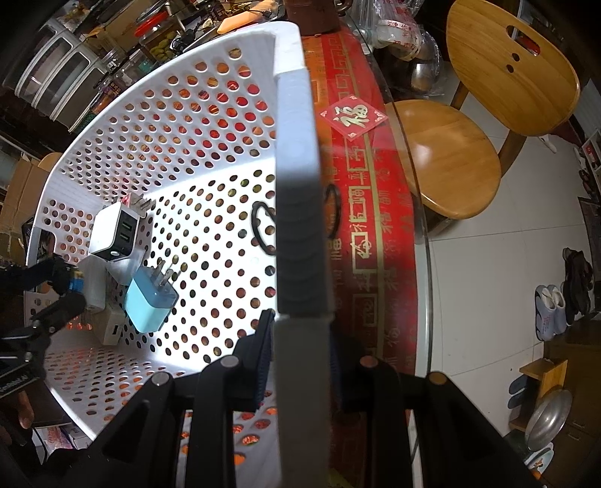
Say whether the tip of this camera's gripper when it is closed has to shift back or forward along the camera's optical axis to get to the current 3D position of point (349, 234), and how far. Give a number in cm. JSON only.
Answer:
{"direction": "forward", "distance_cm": 4.7}

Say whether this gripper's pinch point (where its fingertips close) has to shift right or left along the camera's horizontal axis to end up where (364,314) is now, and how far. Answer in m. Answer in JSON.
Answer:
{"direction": "right", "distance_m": 0.048}

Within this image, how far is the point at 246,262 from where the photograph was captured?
6.92 inches

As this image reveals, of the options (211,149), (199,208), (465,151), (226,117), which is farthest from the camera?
(465,151)

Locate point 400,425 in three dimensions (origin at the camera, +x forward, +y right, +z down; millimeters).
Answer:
(47, 29, 46)

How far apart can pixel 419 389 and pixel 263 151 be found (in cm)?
19.1

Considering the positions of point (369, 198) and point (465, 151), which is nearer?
point (369, 198)

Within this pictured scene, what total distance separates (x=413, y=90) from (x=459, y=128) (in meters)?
0.206

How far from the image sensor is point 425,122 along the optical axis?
0.559m

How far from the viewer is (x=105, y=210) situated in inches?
6.38

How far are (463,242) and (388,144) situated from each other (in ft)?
3.038

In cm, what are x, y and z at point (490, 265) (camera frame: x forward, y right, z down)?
(78.4, 88.5, 3.6)

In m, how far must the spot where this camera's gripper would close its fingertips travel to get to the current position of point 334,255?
0.066

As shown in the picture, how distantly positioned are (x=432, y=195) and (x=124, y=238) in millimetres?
640

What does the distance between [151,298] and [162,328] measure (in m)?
0.041

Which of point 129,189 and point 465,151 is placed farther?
point 465,151

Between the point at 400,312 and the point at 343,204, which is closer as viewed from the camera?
the point at 400,312

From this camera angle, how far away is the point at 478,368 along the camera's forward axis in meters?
0.712

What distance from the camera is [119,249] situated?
162 millimetres

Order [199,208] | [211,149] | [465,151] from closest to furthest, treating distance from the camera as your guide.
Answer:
[211,149]
[199,208]
[465,151]

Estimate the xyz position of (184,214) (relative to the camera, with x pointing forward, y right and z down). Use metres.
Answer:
(0.199, -0.108, -0.041)

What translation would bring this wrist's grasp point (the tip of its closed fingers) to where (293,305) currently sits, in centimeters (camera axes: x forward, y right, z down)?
(-8.5, -0.2, -2.7)

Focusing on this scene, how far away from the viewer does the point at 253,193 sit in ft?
0.612

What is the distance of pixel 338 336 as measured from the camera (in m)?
0.096

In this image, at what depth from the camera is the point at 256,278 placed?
0.568ft

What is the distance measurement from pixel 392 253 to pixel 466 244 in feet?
3.136

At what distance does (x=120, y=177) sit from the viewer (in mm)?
180
